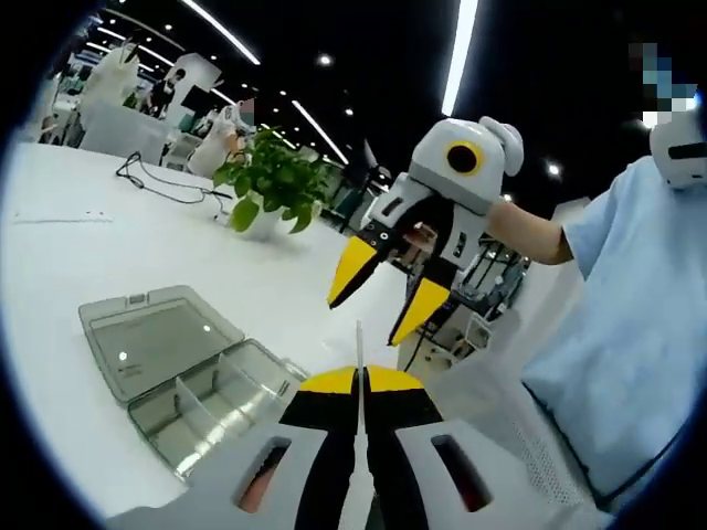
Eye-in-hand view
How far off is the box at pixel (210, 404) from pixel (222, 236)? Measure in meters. 0.463 meters
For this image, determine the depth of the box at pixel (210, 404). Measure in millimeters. 153 millimeters
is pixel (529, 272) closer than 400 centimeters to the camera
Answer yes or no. yes
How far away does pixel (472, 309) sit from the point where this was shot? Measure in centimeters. 278.7 centimeters
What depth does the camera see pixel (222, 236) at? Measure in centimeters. 51.6 centimeters
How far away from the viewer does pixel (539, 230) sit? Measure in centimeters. 29.4 centimeters
